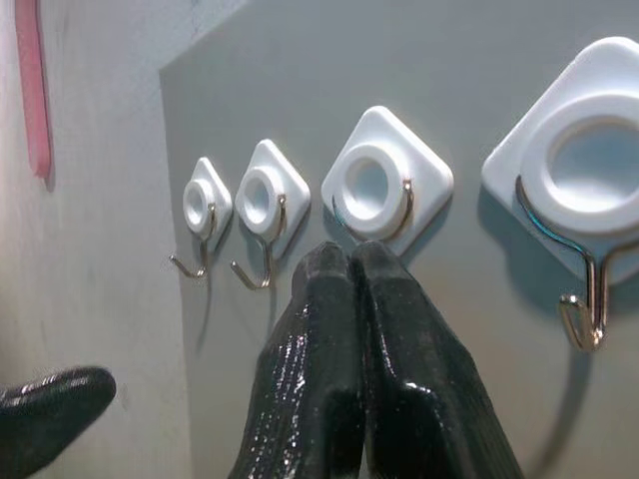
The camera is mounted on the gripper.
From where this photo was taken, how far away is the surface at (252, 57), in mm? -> about 180 millimeters
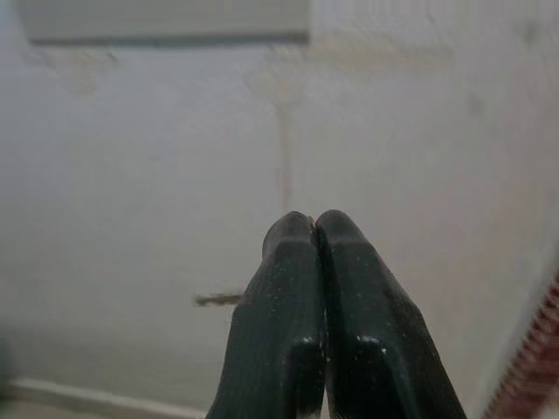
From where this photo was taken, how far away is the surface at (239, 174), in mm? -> about 434 millimeters
